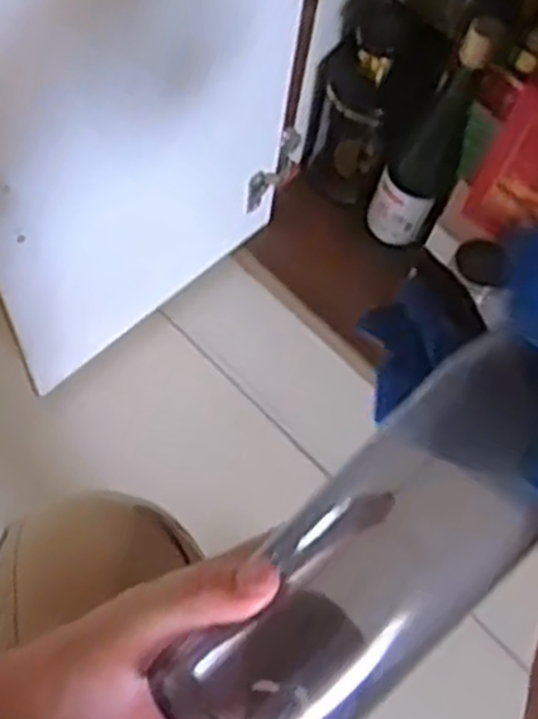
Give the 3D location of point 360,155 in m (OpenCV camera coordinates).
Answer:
(0.096, -0.224, 1.014)

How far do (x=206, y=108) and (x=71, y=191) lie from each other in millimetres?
147

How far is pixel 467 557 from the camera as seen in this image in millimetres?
329

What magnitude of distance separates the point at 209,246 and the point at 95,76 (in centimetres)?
35.6

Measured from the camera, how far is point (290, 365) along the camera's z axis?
1.11 m

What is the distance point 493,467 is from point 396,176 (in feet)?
2.34

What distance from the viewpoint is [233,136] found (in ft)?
2.82

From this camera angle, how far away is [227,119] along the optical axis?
83.6cm

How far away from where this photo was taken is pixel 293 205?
1.10 metres

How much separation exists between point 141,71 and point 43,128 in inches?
3.80

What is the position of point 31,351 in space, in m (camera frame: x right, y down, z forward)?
(-0.240, -0.008, 0.857)

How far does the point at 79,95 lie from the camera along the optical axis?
65.7 cm

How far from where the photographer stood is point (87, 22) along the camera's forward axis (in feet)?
1.99

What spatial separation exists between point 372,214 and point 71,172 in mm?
431

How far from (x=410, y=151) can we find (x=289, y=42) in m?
0.23

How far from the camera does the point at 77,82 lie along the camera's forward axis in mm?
647

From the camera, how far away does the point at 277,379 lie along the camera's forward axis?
43.67 inches

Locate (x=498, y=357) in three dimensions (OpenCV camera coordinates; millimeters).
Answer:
(85, 0, 345)
